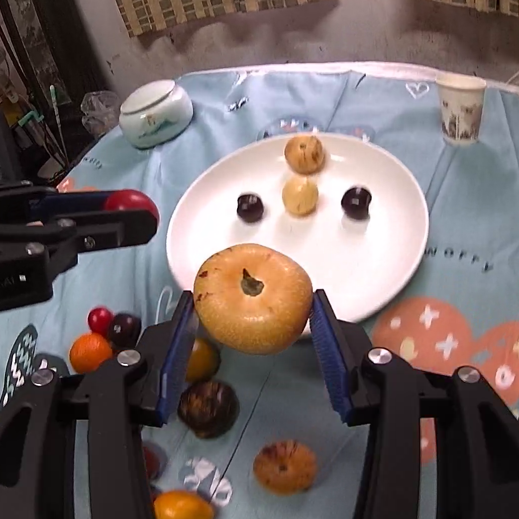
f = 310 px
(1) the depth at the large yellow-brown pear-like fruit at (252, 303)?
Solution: Close to 103 millimeters.
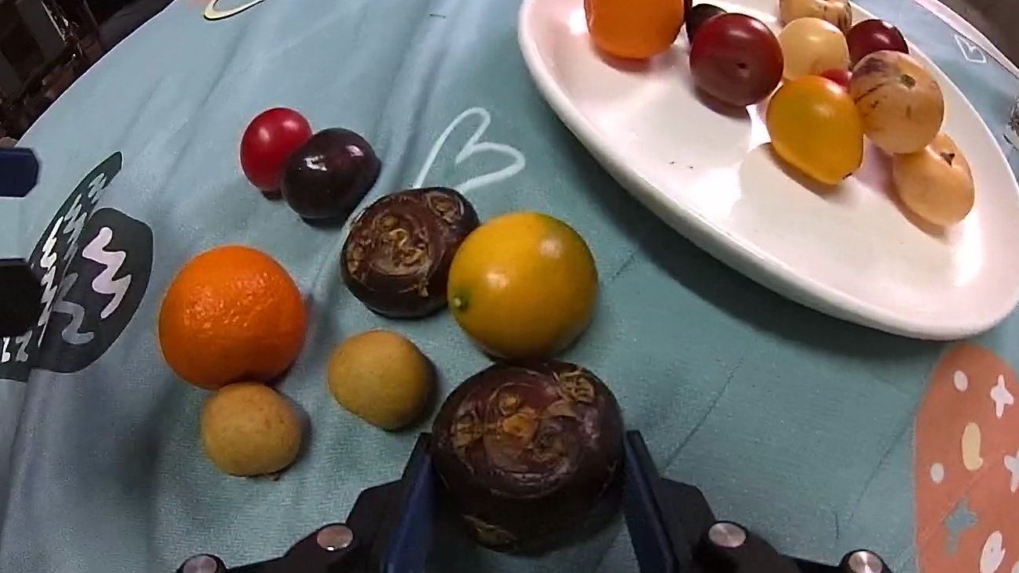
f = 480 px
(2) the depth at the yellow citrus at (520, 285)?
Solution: Close to 111 millimeters.
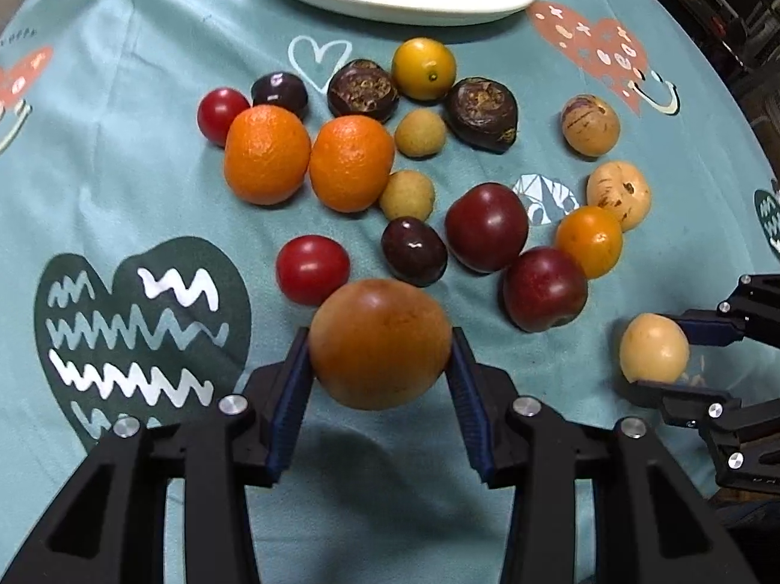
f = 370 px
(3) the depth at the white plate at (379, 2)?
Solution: Close to 192 millimeters.
